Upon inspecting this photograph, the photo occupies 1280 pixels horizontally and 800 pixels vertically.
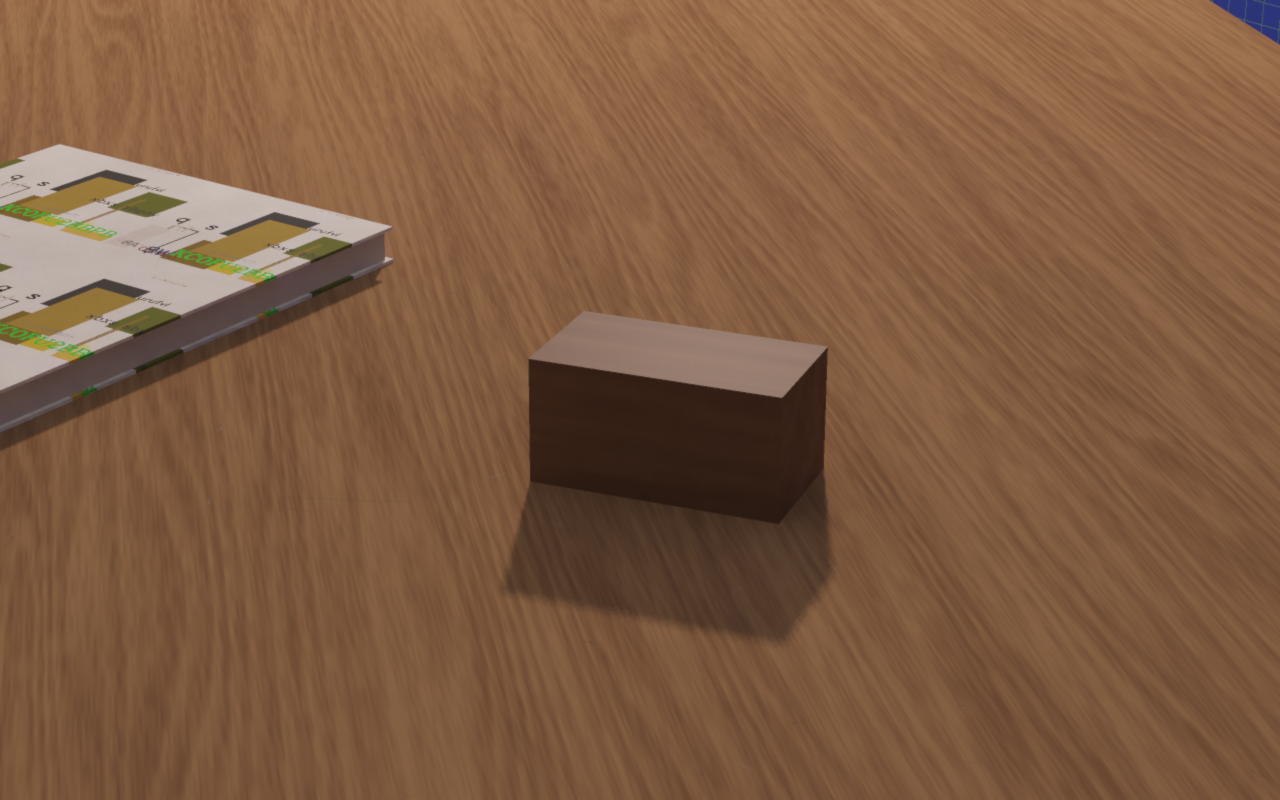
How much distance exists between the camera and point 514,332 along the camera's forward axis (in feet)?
2.448

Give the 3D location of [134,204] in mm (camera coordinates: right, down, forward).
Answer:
(-155, -60, 813)

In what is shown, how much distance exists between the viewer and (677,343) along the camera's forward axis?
65.0 centimetres

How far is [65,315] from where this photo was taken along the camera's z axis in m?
0.726

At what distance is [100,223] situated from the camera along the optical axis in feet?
2.613

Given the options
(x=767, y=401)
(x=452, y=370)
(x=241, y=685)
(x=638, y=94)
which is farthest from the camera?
(x=638, y=94)

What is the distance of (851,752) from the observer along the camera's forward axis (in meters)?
0.534

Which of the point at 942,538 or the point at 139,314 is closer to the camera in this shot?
the point at 942,538

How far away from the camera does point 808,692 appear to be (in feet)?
1.826

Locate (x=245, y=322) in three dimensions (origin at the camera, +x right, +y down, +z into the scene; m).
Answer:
(-0.112, -0.022, 0.750)

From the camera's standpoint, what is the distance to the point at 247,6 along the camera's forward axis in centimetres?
107.9

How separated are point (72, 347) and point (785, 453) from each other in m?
0.202

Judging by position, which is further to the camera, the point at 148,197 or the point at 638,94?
the point at 638,94

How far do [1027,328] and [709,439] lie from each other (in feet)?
0.508

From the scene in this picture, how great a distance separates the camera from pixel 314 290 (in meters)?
0.774

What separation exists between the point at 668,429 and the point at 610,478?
0.022 metres

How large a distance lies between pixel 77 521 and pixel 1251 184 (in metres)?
0.424
